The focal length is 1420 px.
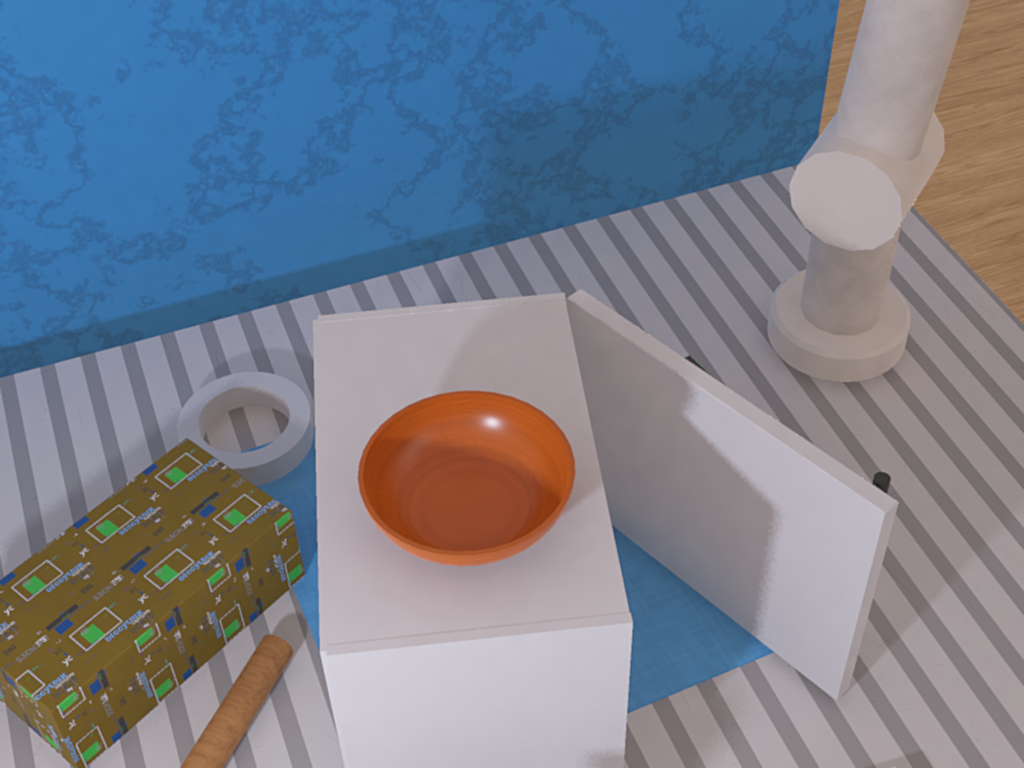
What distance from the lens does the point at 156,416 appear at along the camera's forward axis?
3.993 feet

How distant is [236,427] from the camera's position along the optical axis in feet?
3.956

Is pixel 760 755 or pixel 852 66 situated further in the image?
pixel 852 66

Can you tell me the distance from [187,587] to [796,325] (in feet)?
1.842

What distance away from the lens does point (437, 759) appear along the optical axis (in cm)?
88.4

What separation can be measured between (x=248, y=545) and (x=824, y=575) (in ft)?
1.317

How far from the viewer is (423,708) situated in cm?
84.1

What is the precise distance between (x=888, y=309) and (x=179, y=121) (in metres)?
0.643

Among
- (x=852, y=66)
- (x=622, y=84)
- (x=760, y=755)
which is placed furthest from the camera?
(x=622, y=84)

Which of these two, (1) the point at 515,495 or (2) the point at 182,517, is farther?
(2) the point at 182,517

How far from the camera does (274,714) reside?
101.0cm

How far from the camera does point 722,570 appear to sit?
1027mm

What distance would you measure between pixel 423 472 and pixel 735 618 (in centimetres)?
30.3

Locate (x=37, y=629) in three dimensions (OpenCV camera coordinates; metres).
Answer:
(-0.323, 0.167, 0.968)

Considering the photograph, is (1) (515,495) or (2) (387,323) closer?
(1) (515,495)

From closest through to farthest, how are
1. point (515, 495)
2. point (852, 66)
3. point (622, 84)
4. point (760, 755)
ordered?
point (515, 495) < point (760, 755) < point (852, 66) < point (622, 84)

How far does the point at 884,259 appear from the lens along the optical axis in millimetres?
1162

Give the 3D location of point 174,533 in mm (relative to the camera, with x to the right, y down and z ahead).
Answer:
(-243, 108, 1023)

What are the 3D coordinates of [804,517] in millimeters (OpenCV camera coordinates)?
(189, 86, 917)

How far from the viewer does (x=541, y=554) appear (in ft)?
2.747

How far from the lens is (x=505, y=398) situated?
0.872 meters

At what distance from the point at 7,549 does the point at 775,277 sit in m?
0.712

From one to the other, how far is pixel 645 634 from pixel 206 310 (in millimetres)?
596
